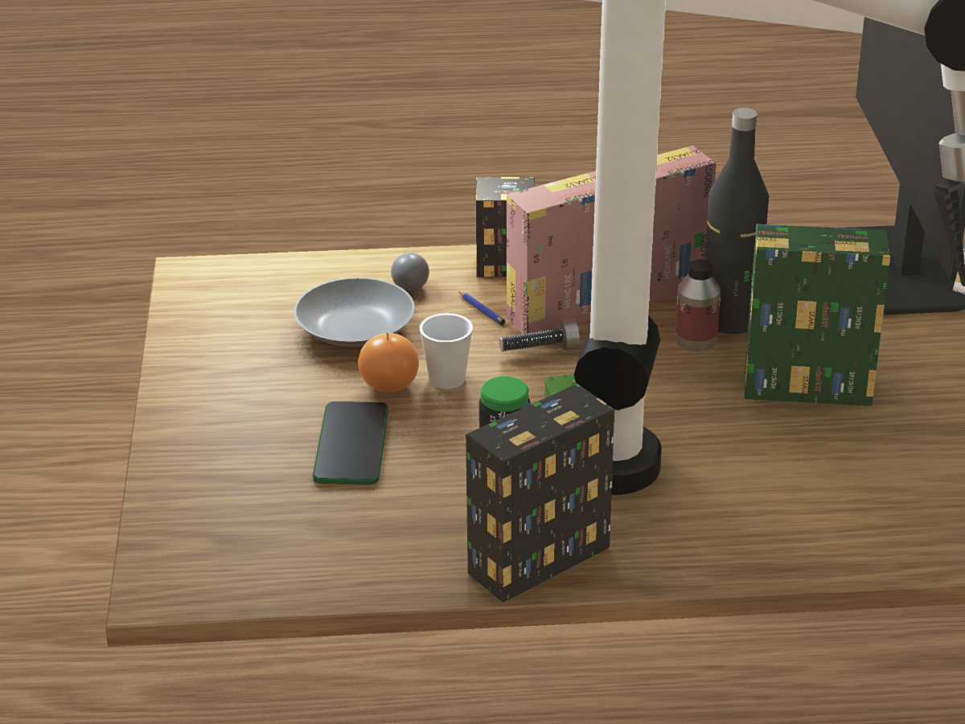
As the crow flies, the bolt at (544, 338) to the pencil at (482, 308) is 0.13 m.
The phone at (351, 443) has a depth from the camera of 2.40 m.
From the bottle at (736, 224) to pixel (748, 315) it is 0.14 m.
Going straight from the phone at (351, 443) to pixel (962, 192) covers 0.79 m.
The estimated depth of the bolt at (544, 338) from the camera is 2.56 m.
